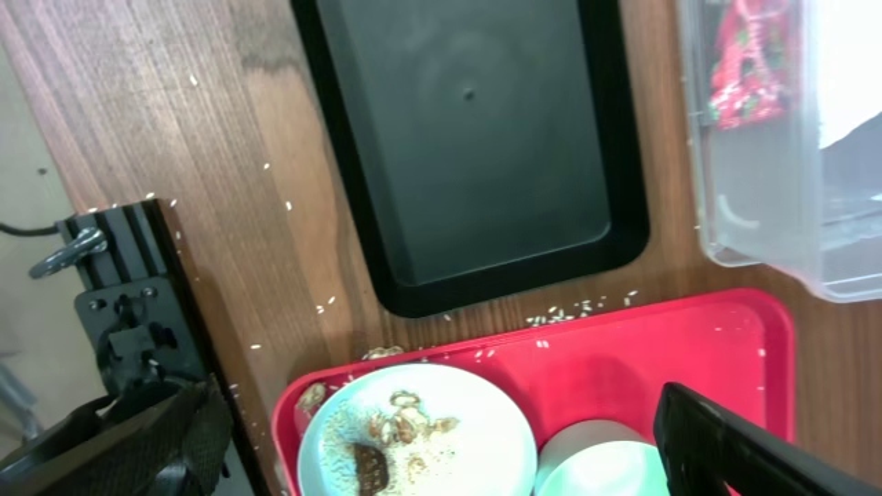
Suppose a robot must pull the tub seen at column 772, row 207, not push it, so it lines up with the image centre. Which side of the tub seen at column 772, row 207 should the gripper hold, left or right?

left

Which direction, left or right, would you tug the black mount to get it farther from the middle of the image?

left

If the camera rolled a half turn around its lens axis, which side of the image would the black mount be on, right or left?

right

